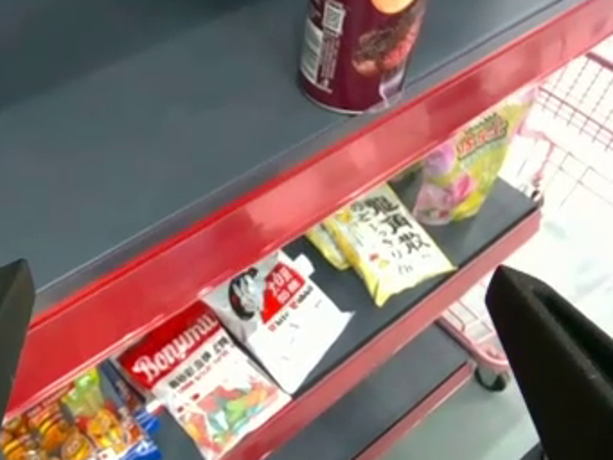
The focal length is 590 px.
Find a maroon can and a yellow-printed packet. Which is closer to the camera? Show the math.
Maroon can: pixel (367, 9), depth ≈ 31.0 cm
Yellow-printed packet: pixel (394, 256), depth ≈ 80.3 cm
Compare the depths: 31.0 < 80.3
Closer to the camera: maroon can
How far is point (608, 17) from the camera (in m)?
0.456
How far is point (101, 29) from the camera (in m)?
0.413
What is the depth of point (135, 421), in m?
0.661
